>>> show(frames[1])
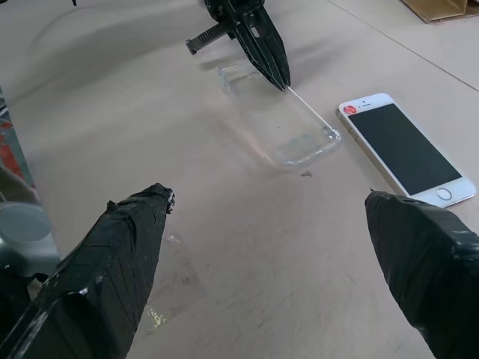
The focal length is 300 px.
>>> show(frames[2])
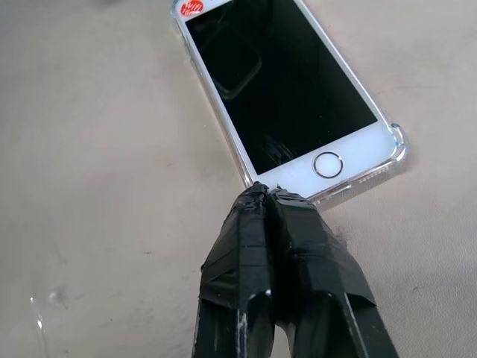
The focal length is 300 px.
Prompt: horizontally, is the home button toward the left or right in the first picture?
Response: right

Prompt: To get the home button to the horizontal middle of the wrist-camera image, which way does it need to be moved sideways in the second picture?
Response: left

